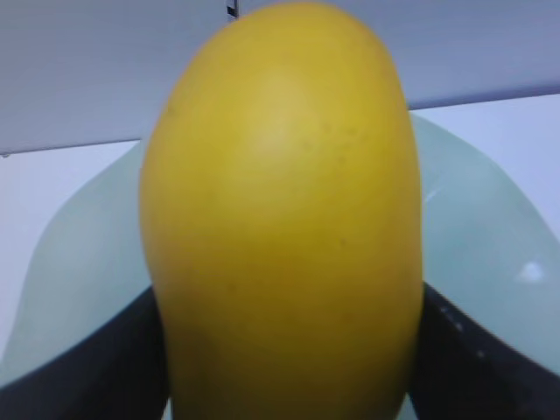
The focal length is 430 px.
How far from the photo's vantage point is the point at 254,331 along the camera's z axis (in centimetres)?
8.3

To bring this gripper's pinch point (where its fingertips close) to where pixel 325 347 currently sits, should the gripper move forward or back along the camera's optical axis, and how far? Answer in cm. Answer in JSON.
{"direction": "back", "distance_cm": 3.7}

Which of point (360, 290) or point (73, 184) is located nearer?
point (360, 290)

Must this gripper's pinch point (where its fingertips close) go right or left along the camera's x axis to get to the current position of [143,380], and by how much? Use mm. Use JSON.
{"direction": "left", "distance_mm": 31}

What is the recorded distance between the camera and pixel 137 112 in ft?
0.81

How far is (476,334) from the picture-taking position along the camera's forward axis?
87 millimetres

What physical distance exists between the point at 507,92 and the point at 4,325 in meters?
0.31

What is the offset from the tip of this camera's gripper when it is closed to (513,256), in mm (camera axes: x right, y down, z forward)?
(105, -6, 80)

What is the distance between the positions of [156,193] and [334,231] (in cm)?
3.8

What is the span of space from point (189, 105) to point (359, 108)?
0.03 m

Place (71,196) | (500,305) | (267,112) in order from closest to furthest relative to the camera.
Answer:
(267,112) < (500,305) < (71,196)

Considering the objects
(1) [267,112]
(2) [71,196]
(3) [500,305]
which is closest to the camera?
(1) [267,112]

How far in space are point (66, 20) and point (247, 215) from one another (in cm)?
17.3

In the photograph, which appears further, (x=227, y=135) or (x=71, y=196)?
(x=71, y=196)

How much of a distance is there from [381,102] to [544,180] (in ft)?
0.66

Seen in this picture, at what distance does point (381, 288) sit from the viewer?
85 mm

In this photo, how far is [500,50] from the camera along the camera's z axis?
0.808 ft

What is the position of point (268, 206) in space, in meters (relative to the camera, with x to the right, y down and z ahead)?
(-0.002, 0.002, 0.078)

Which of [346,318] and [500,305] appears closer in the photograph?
[346,318]

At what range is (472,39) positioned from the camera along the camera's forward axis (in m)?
0.24

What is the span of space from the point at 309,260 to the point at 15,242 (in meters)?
0.20

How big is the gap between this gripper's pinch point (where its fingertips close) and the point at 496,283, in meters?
0.12

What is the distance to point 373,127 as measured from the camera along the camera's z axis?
0.08 m

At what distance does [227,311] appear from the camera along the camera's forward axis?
8.3 cm

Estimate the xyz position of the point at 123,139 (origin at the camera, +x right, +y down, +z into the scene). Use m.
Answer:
(-0.093, -0.032, 0.258)

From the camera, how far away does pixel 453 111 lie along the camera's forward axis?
0.862ft

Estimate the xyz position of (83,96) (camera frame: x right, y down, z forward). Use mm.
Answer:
(-105, -52, 232)
